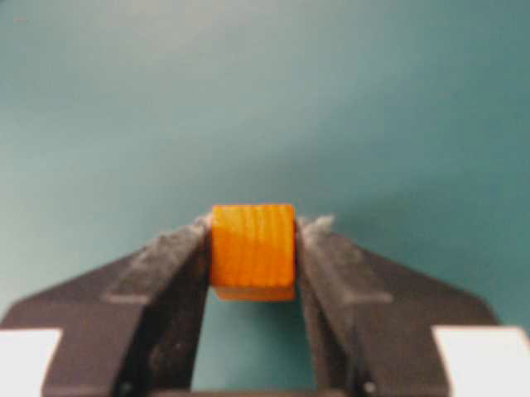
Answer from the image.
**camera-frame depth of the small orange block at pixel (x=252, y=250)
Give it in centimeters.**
Roughly 13.8 centimeters.

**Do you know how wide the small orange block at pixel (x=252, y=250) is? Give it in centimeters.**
Something like 2.1 centimeters.

